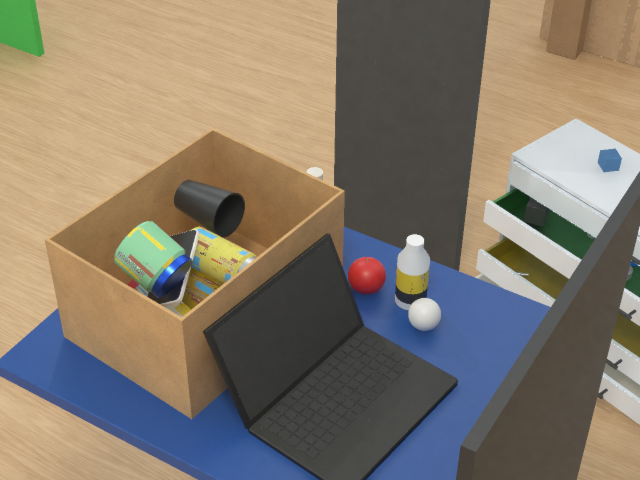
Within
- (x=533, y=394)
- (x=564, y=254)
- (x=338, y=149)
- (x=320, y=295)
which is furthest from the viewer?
(x=338, y=149)

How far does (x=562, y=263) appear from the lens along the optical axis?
9.426 ft

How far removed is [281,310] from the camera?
1801mm

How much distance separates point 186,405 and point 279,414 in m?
0.149

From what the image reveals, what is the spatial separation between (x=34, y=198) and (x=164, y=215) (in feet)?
5.466

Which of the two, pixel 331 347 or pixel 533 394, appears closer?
pixel 533 394

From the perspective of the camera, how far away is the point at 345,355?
6.184 feet

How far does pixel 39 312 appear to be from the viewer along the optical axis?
3159mm

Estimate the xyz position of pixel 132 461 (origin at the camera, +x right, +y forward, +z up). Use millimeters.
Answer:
(-462, 2759, -546)

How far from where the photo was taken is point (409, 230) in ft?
10.534

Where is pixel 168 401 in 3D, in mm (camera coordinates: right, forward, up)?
(-245, 1812, -261)

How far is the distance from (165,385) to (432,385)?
1.424 ft

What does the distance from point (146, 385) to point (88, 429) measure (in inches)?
42.39

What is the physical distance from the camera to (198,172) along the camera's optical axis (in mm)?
2044

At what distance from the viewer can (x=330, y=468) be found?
5.593 feet

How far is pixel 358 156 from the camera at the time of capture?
10.346 ft

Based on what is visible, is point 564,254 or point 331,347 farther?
point 564,254

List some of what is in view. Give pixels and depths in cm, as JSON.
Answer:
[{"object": "bottle", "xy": [412, 272], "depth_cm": 193.0}, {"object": "cup", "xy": [210, 206], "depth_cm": 189.4}]
